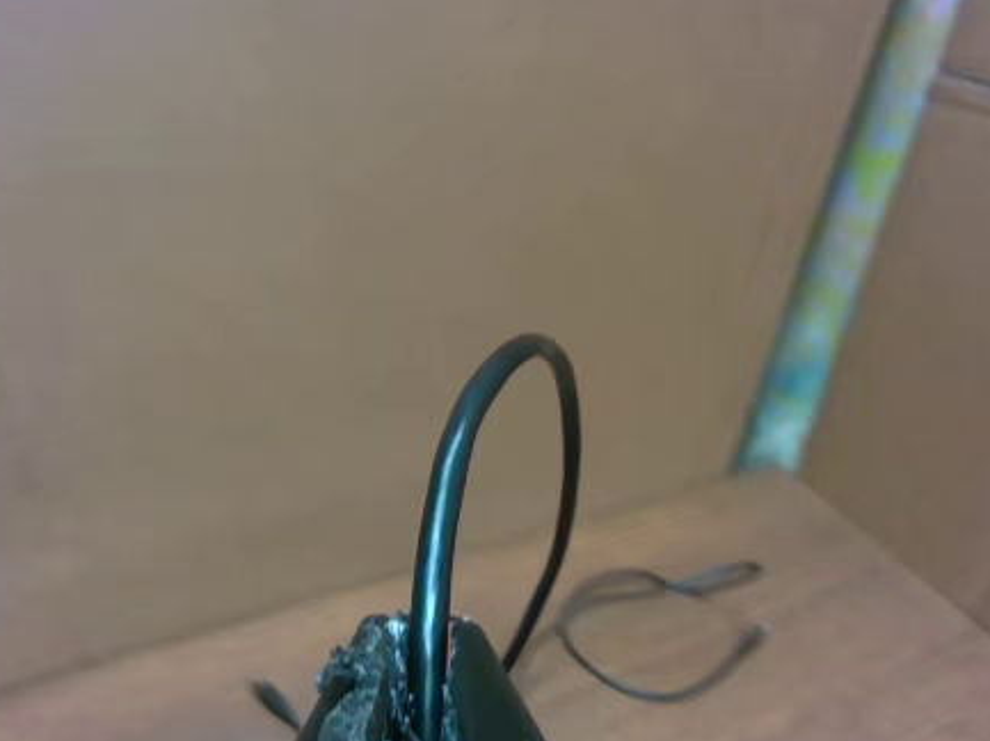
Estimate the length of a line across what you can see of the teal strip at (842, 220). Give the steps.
Real span ≈ 5.3 cm
Edges: (821, 213), (875, 232)
Span in pixels = √((875 - 821)² + (232 - 213)²) = 57 px
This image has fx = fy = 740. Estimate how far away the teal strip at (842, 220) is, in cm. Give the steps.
Distance = focal length · real span / span in pixels = 740 · 5.3 / 57 = 68.8 cm
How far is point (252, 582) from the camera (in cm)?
63.6
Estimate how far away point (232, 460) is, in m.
0.57
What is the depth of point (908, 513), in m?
0.72
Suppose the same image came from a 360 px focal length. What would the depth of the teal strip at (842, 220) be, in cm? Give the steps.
Distance = focal length · real span / span in pixels = 360 · 5.3 / 57 = 33.5 cm
